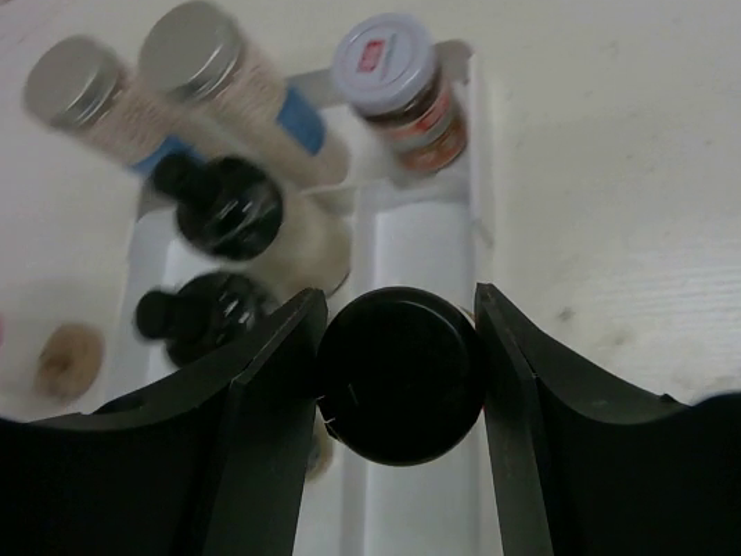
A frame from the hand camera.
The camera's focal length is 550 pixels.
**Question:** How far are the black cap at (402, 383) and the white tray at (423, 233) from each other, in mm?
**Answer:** Measured point to point, the black cap at (402, 383) and the white tray at (423, 233) are 249mm apart.

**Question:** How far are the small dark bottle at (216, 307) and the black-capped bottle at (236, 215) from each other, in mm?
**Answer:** Measured point to point, the small dark bottle at (216, 307) and the black-capped bottle at (236, 215) are 48mm apart.

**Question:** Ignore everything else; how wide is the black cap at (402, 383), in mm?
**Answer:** The true width of the black cap at (402, 383) is 37mm.

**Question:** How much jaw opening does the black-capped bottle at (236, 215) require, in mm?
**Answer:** The black-capped bottle at (236, 215) is approximately 48mm in width.

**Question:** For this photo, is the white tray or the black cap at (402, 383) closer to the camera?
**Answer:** Looking at the white tray and the black cap at (402, 383), the camera sits closer to the black cap.

